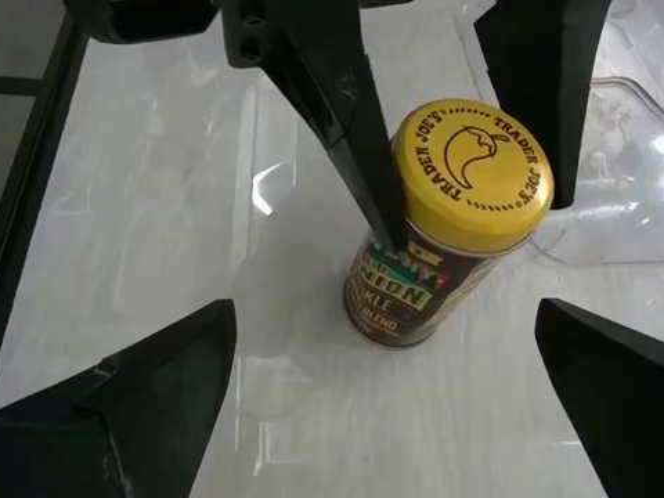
Work out how far point (53, 136) is from the camera's viewpoint. In centimeters, please. Number only.
24.5

Tell me how far into the scene point (396, 246) sits, measured from the camera. In centimeters, please. Number only.
12.4

Give me the range from the camera to point (410, 284). In centimeters, please. Number only.
14.3

Quick check: how far is point (627, 462) from point (569, 461) (centimeters)? Number only.
13.9

Judging from the image, how far is point (417, 300) from point (410, 284) (centimeters)? Number only.
1.0

Which one is farther, camera-wise: point (627, 462) or point (109, 302)?
point (109, 302)

If I'm looking through this camera, how far away is point (417, 300) (centimeters)? Number only.
15.1

